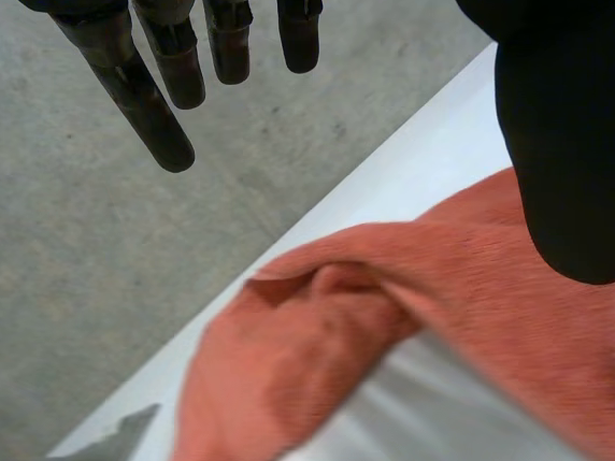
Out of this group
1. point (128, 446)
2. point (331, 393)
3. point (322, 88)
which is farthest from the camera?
point (322, 88)

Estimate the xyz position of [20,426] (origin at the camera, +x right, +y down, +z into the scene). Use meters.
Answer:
(-0.401, 0.274, 0.590)

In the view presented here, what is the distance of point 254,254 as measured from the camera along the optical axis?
27.76 inches

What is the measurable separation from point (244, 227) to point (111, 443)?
358 mm

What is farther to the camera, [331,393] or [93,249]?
[93,249]

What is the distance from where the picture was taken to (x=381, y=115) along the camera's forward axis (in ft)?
2.591

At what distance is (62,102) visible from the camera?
1.941 ft

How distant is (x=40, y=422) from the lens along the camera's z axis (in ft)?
1.963

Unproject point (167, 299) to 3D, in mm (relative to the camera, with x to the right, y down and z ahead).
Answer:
(-217, 107, 656)

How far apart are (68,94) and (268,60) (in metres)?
0.306

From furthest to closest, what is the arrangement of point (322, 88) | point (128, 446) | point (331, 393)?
point (322, 88), point (128, 446), point (331, 393)

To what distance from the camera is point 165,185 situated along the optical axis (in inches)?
25.54

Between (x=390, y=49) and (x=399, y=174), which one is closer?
(x=399, y=174)

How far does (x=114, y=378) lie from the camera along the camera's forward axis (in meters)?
0.631

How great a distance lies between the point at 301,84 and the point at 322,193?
192 mm

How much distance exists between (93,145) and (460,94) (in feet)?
1.932

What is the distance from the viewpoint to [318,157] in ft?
2.441

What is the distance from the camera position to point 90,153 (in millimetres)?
608

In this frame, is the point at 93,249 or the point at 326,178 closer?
the point at 93,249

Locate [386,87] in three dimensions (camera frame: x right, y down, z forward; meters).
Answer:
(0.149, -0.269, 0.791)

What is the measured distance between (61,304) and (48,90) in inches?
11.84

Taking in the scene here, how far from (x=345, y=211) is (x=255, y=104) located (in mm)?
241

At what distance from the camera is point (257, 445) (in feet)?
0.815
